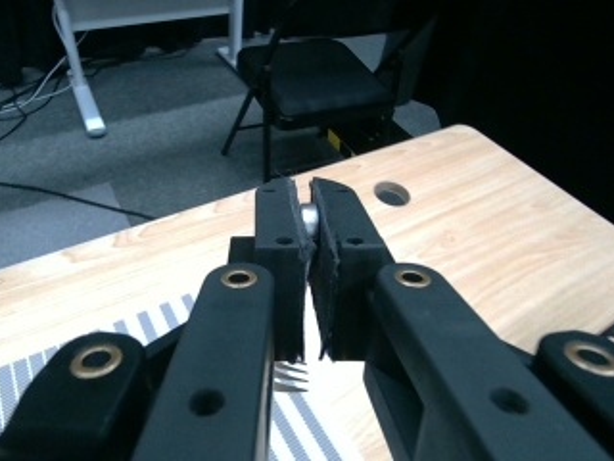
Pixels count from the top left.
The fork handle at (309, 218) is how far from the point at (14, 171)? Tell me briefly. That's roughly 66.5 inches.
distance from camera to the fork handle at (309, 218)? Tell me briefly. I'd say 4.1 inches.
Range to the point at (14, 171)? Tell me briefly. Close to 55.5 inches.
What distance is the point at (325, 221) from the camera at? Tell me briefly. Estimated at 3.8 inches.
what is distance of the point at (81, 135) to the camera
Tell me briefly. Looks like 62.9 inches.
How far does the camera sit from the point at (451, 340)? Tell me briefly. That's 2.5 inches.
